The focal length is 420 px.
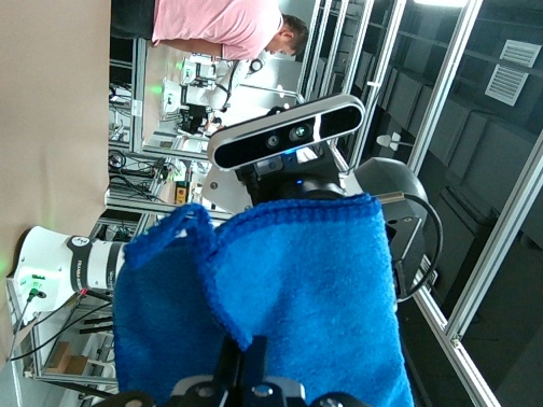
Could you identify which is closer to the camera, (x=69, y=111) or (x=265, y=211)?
(x=265, y=211)

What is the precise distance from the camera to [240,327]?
0.151 metres

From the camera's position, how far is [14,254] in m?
0.883

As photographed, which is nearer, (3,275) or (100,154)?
(3,275)

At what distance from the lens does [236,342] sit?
0.147 meters

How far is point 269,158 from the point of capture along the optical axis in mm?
283

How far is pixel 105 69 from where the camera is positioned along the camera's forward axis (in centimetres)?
140.4

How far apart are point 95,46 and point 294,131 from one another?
1.216m

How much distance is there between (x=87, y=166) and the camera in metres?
1.337

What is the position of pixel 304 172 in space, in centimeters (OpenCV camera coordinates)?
(2.3, -2.1, 29.6)

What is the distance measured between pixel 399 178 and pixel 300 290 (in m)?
0.239

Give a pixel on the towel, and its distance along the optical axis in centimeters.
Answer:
[300,278], 16.4 centimeters

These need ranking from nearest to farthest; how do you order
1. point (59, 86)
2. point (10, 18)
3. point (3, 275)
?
point (10, 18) < point (3, 275) < point (59, 86)

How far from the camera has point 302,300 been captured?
0.162m

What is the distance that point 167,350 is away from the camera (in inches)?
6.16

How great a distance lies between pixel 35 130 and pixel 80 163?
348 mm

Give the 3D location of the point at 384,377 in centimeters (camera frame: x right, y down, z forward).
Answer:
(4.5, 7.0, 16.4)

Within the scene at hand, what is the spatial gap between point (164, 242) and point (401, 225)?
0.243m
